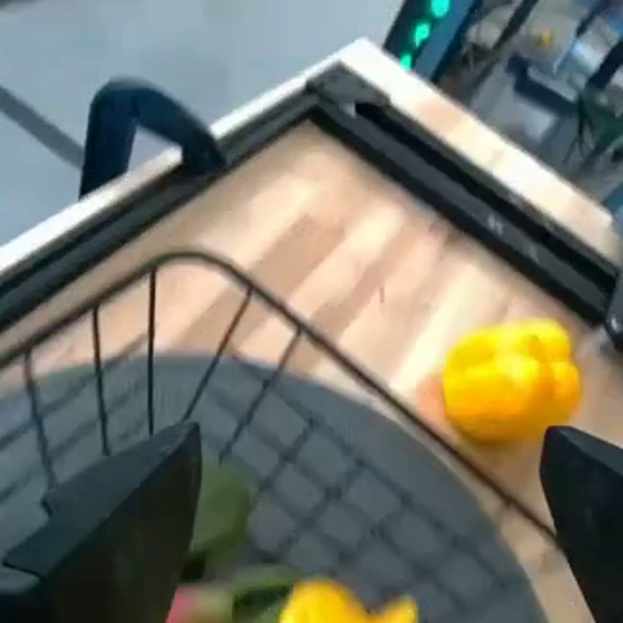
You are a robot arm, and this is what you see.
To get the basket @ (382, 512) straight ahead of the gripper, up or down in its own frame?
down
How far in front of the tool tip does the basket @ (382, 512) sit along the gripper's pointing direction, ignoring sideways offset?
0.202 metres
